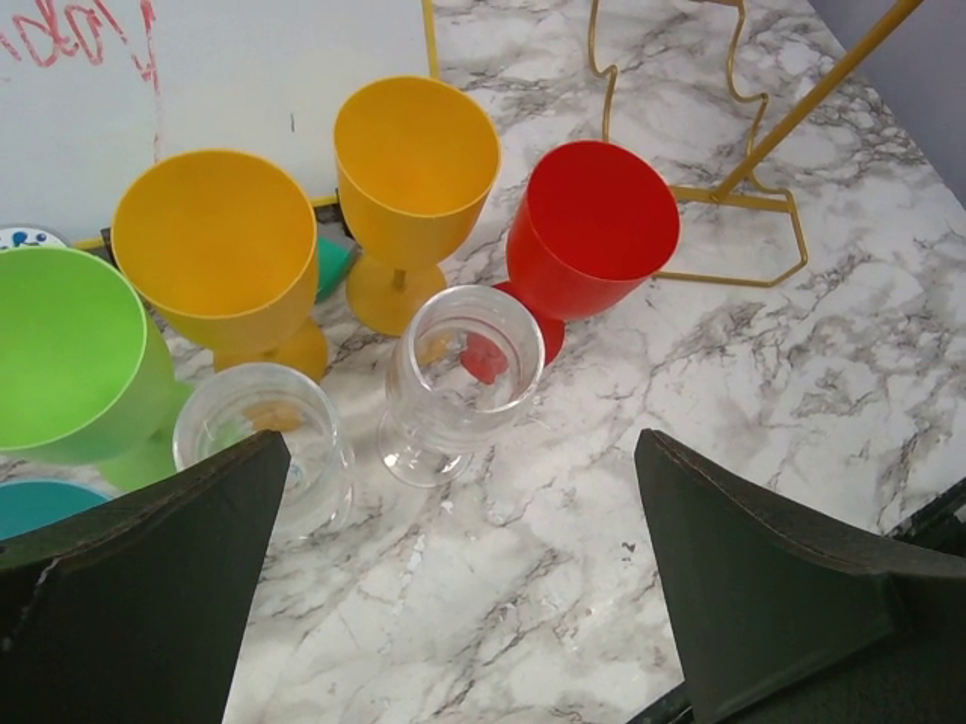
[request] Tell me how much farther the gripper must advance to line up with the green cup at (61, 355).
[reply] 106mm.
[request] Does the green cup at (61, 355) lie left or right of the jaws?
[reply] Left.
